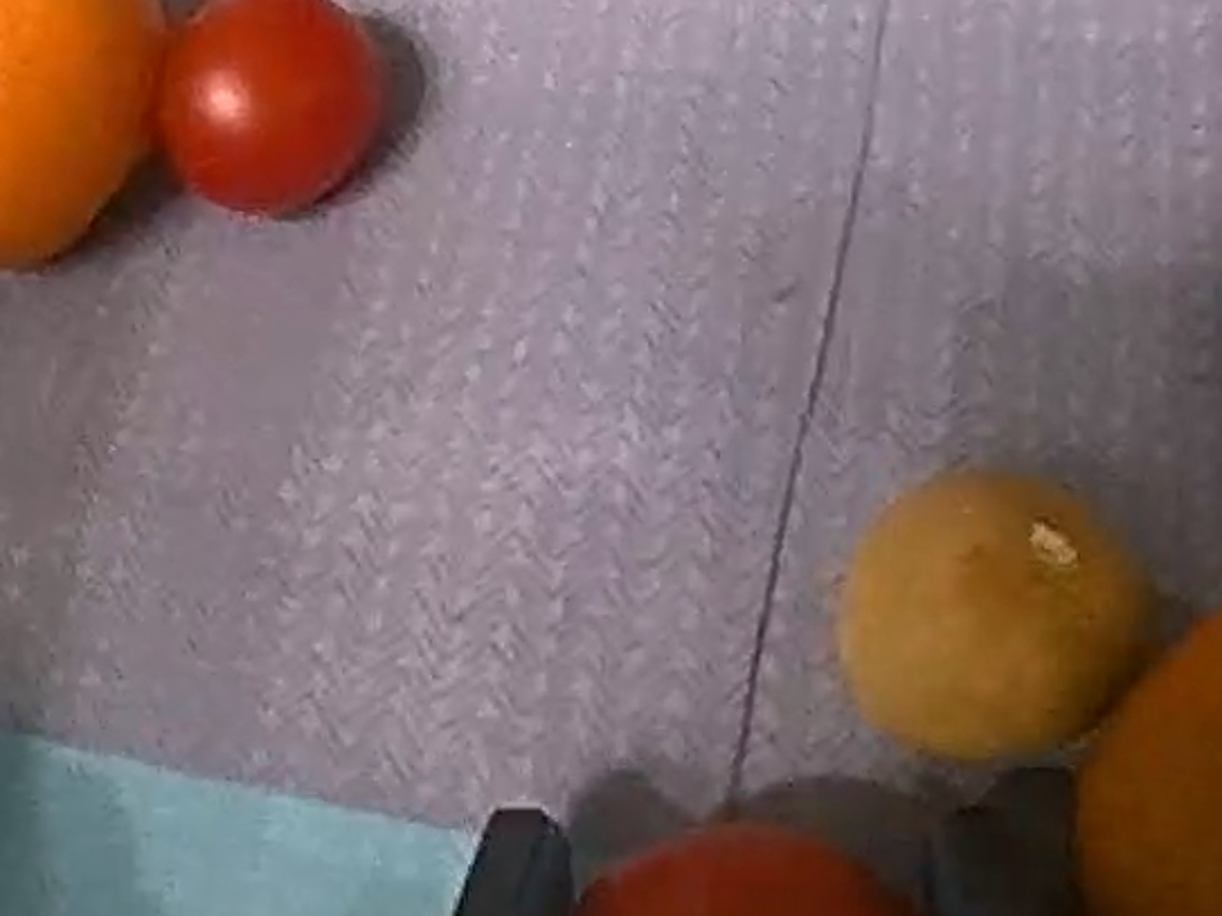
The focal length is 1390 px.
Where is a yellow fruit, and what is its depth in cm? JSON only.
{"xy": [986, 626], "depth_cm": 11.4}
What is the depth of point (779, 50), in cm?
16.1
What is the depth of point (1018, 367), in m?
0.144
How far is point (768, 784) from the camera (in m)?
0.131
